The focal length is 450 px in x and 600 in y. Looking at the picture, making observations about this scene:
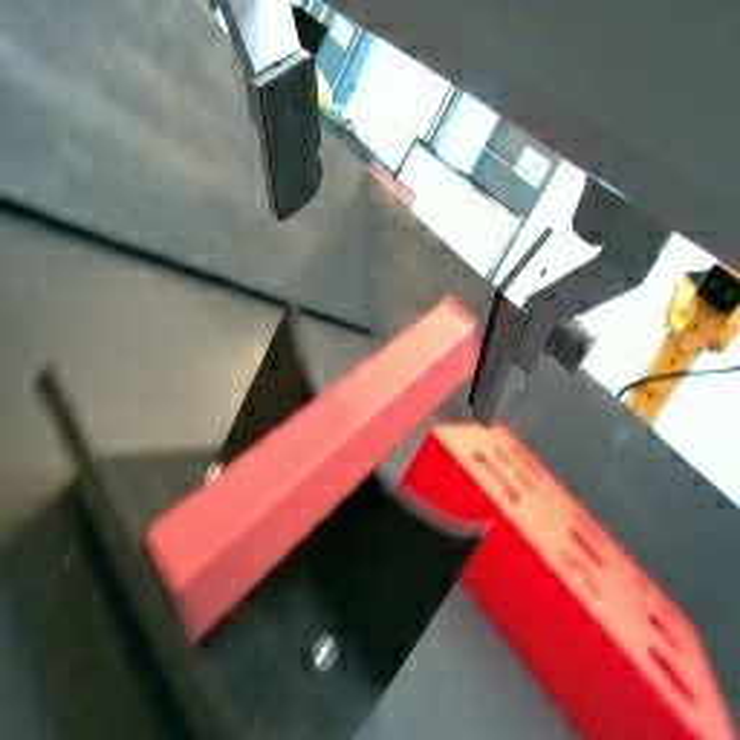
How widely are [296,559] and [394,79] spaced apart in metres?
3.99

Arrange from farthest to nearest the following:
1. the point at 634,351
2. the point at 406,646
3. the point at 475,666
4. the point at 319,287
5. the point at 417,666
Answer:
the point at 634,351 → the point at 319,287 → the point at 475,666 → the point at 417,666 → the point at 406,646

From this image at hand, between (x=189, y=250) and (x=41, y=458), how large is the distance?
23.4cm

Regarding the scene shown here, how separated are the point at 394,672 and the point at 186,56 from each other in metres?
0.41

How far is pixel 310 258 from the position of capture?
0.54 m

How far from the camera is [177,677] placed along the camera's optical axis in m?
0.11

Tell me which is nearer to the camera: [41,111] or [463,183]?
[41,111]

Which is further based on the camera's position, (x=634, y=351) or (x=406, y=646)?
(x=634, y=351)

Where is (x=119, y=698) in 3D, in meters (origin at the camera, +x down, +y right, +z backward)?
(0.071, -0.069, -0.128)

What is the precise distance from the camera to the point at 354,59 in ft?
12.73

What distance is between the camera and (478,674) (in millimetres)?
250

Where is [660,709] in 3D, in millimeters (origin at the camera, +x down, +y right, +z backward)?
(144, 169, -253)

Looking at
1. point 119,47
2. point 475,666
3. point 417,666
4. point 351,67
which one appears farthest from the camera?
point 351,67

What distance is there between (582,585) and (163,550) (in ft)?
0.89

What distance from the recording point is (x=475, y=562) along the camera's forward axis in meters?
0.31

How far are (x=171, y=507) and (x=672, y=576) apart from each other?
53.6 cm

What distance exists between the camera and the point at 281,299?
1.587 ft

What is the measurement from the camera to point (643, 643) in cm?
29.4

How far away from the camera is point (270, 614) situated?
0.577 feet

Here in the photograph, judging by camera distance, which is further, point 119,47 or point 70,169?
point 119,47

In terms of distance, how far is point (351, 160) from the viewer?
669mm

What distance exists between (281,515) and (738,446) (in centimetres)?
293.7

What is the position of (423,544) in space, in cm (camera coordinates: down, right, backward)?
(5.3, 2.5, -18.1)
